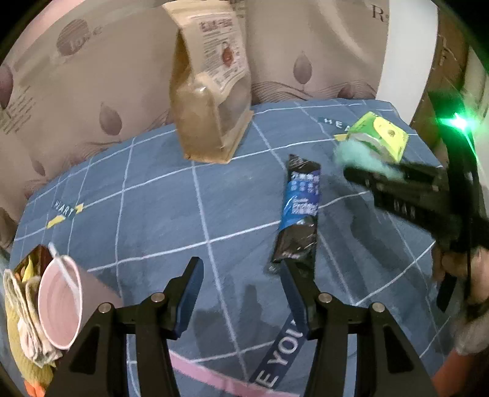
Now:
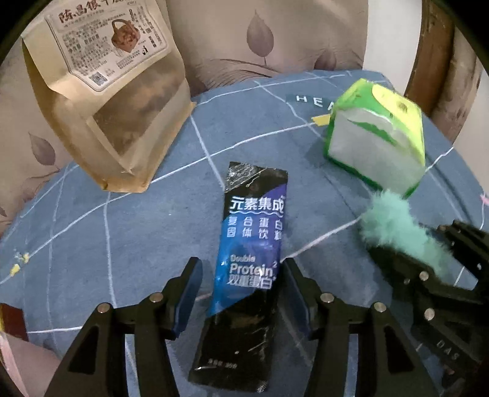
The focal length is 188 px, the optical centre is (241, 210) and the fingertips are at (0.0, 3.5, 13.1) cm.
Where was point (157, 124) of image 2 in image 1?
[240, 121]
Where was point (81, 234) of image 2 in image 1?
[162, 188]
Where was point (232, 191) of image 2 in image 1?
[292, 168]
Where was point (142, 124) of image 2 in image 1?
[232, 119]
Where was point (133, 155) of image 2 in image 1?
[227, 138]
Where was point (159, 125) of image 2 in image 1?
[240, 122]
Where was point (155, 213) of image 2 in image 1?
[238, 177]
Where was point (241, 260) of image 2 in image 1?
[299, 201]
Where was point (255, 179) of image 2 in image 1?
[303, 165]
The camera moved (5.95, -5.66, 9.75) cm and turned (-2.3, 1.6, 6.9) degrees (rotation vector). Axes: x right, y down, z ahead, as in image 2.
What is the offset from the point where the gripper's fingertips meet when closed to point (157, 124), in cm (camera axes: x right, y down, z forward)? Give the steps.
Same point in image 1: (240, 121)
Lens distortion: too large to triangulate
Depth ≈ 16.8 cm
Right of the camera ≈ -8.8 cm
Down from the camera ≈ -9.0 cm
Offset = (right, down, depth) − fingertips = (-8.8, -9.0, 16.8) − (0.0, 3.5, 13.1) = (-8.8, -12.5, 3.7) cm
If I closed now, would that point be between the fingertips? no
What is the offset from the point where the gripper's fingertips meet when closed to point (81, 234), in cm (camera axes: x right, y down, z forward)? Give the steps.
Same point in image 1: (162, 188)
Lens distortion: too large to triangulate
Depth ≈ 15.2 cm
Right of the camera ≈ -17.8 cm
Down from the camera ≈ 2.8 cm
Offset = (right, down, depth) − fingertips = (-17.8, 2.8, 15.2) − (0.0, 3.5, 13.1) = (-17.8, -0.7, 2.1) cm
If I closed now, would that point be between the fingertips? no
